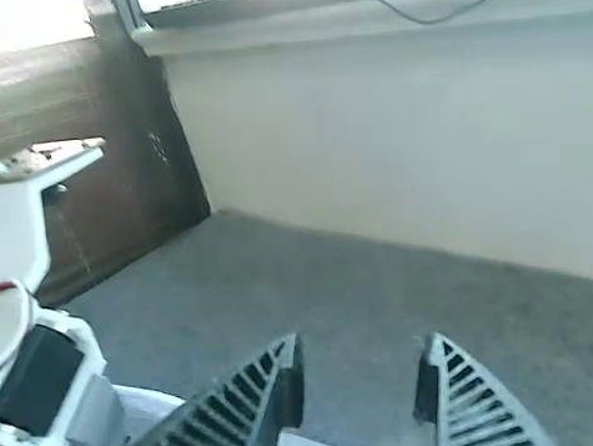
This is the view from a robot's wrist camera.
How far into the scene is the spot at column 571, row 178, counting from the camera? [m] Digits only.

0.448

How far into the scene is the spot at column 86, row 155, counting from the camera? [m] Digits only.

0.222

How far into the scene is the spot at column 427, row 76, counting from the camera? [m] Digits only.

0.483

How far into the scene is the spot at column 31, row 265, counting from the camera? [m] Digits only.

0.200

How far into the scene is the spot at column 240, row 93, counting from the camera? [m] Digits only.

0.646

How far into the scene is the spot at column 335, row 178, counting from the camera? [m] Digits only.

0.625

